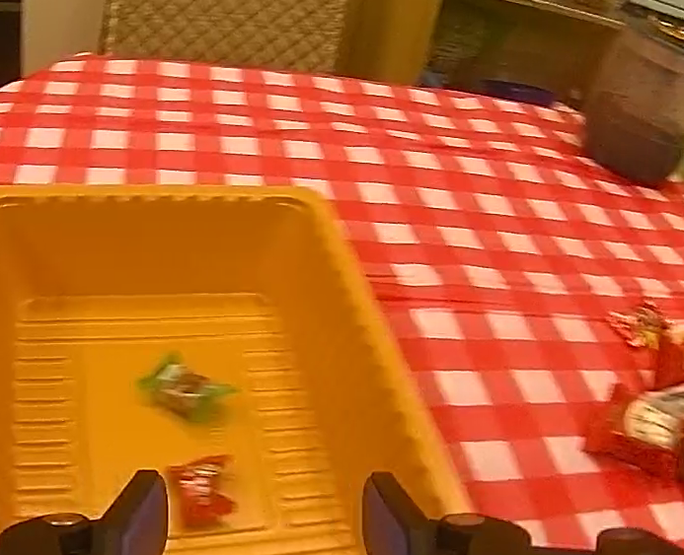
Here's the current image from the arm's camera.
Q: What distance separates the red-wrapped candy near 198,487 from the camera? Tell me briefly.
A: About 331 mm from the camera.
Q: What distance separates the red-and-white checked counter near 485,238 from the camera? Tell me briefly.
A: About 598 mm from the camera.
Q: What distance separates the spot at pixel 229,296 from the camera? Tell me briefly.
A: About 467 mm from the camera.
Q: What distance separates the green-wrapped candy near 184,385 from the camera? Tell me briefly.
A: About 379 mm from the camera.
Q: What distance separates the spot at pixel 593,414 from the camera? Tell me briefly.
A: About 450 mm from the camera.
